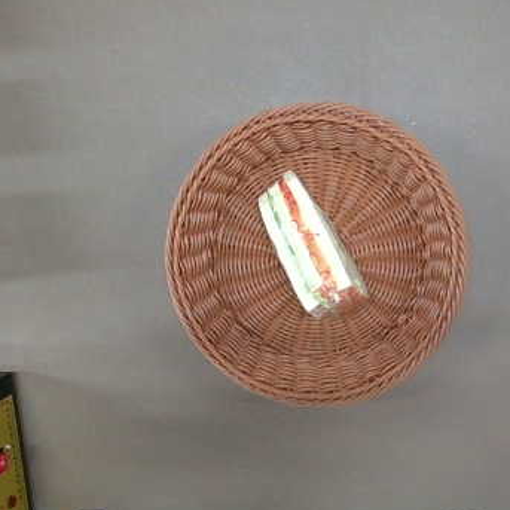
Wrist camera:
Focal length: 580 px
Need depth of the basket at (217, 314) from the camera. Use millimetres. approximately 604 millimetres
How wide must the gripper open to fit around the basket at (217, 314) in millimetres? approximately 291 millimetres
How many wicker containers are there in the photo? There is one wicker container.
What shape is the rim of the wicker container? Round
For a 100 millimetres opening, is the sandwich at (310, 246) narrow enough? yep
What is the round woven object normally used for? It is normally used for holding or serving things such as food.
